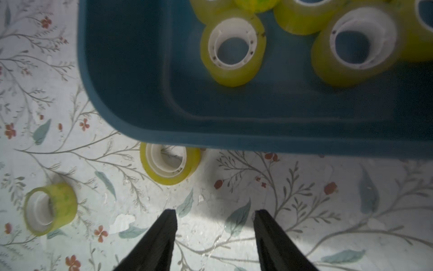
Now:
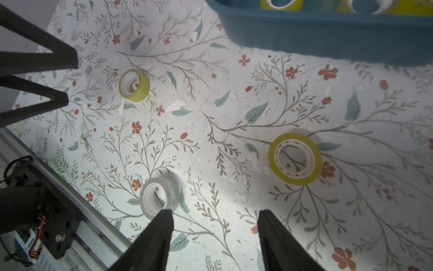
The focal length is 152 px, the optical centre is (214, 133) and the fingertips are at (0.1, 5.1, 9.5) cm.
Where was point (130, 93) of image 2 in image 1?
[47, 223]
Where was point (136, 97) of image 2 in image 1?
[60, 222]
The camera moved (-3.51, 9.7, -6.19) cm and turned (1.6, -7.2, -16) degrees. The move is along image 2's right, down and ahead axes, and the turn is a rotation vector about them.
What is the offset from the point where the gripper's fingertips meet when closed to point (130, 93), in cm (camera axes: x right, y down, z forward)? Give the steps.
Match in image 1: (47, 223)
Lens distortion: small, but non-square pixels can throw off triangulation
Depth: about 22.8 cm
Right of the camera: about -12.6 cm
Down from the camera: about -5.5 cm
Offset = (right, down, depth) - fingertips = (-12.6, -5.5, 22.8) - (0.1, 5.1, 9.5) = (-12.7, -10.6, 13.3) cm
Is that point where the fingertips would close? no
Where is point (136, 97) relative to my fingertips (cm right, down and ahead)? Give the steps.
Match in image 1: (60, 222)
Lens distortion: small, but non-square pixels can throw off triangulation
Depth: about 23.1 cm
Right of the camera: about -11.8 cm
Down from the camera: about -5.0 cm
Offset = (right, down, depth) - fingertips = (-11.8, -5.0, 23.1) - (0.1, 5.1, 9.5) = (-11.9, -10.1, 13.6) cm
Is that point where the fingertips would close? no
